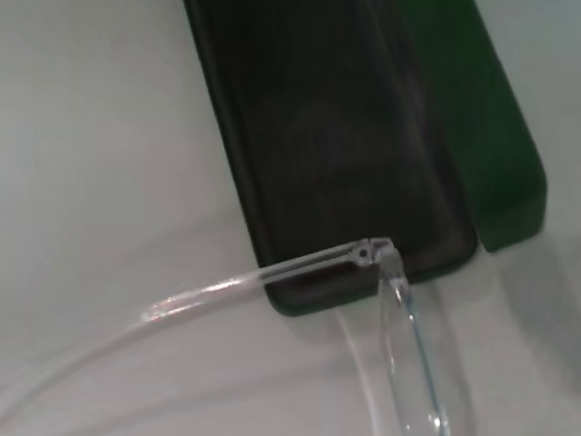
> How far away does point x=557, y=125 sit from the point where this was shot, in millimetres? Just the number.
249
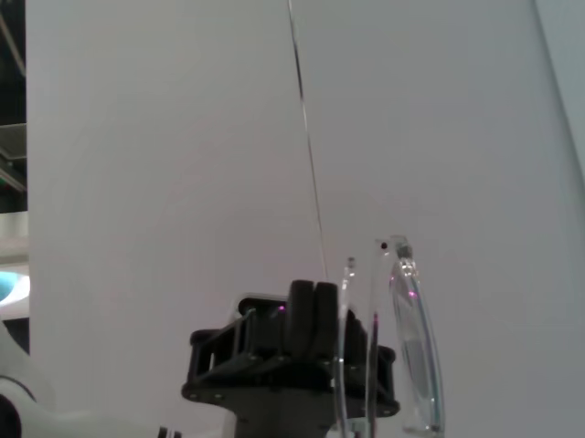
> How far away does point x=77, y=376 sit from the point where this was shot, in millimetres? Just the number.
695
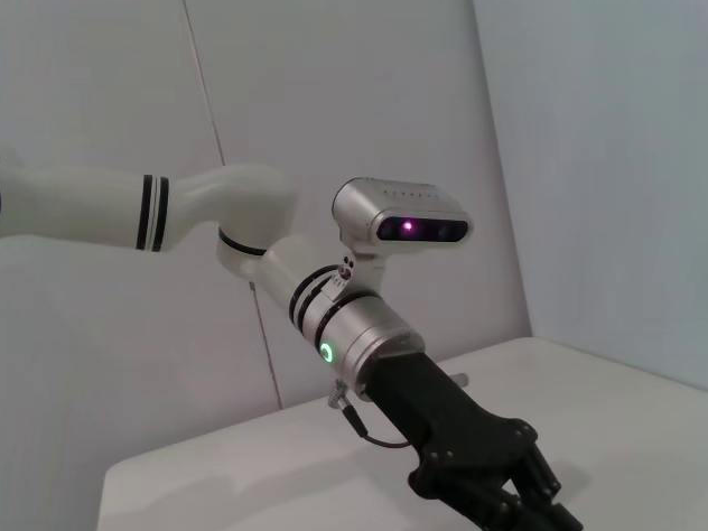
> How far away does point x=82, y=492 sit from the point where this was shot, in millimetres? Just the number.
845
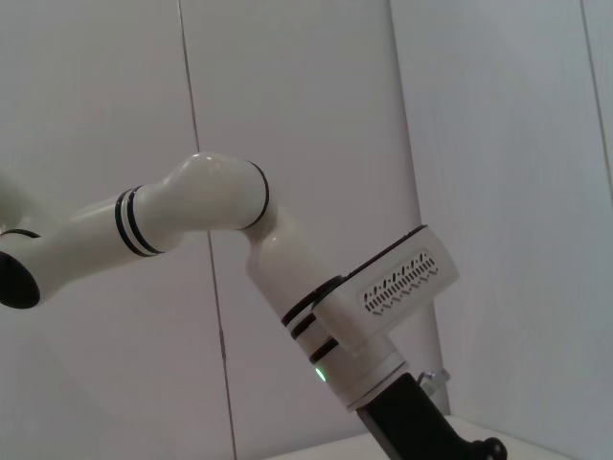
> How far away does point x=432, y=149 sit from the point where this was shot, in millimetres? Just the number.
1002
